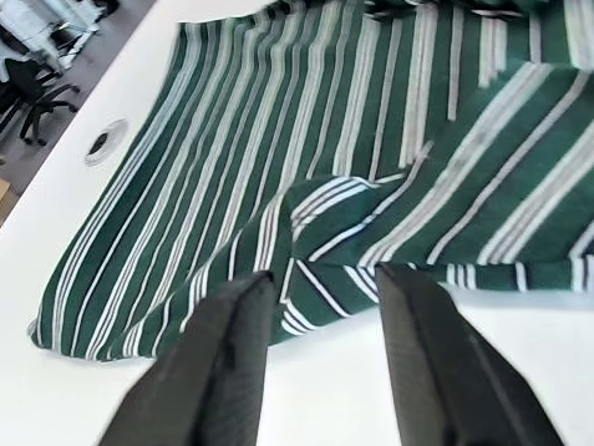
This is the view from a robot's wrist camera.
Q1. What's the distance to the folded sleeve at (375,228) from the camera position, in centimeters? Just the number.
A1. 17.6

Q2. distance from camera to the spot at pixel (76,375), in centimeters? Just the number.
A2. 24.0

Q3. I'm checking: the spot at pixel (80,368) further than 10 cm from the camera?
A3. yes

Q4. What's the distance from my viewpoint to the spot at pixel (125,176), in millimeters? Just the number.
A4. 363

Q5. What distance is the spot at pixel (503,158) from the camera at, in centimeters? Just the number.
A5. 16.6

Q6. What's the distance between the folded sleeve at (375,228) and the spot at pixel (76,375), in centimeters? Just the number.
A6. 21.8

